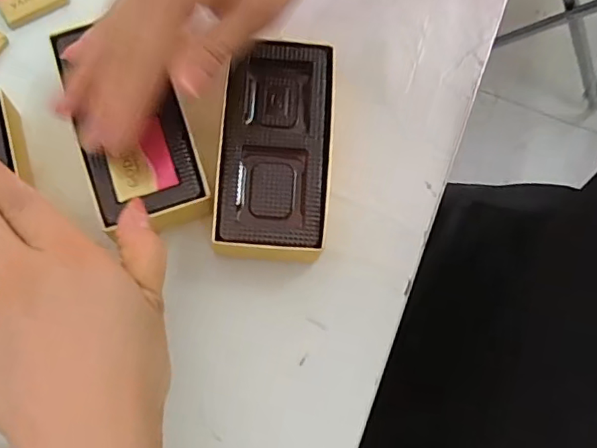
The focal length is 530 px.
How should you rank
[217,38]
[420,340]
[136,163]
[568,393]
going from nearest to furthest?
[217,38], [136,163], [568,393], [420,340]

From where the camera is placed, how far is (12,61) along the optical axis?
0.299m

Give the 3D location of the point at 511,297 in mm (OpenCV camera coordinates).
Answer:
(146, 51, 382)

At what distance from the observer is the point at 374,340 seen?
28.3cm

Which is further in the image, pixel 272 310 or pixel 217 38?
pixel 272 310

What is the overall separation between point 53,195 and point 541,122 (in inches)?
43.56

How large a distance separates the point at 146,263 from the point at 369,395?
5.18 inches

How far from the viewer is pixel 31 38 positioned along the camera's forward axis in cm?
30.4

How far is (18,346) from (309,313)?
0.144m

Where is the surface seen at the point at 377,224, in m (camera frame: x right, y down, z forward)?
(0.043, 0.001, 0.301)

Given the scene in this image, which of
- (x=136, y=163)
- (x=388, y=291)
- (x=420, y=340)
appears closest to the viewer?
(x=136, y=163)

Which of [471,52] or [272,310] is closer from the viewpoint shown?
[272,310]

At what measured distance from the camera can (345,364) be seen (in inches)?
10.89

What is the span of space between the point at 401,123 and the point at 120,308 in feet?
0.631

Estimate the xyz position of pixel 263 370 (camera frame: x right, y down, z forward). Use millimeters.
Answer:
(-18, 76, 271)

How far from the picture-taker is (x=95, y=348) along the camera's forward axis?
20.5 cm

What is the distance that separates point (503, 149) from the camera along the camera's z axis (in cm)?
116.1

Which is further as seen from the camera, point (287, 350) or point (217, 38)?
point (287, 350)

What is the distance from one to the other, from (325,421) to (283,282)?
0.242 feet

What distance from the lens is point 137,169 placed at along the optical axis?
0.861 feet

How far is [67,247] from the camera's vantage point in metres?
0.220

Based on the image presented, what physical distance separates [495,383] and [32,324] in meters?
0.292

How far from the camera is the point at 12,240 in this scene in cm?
21.8
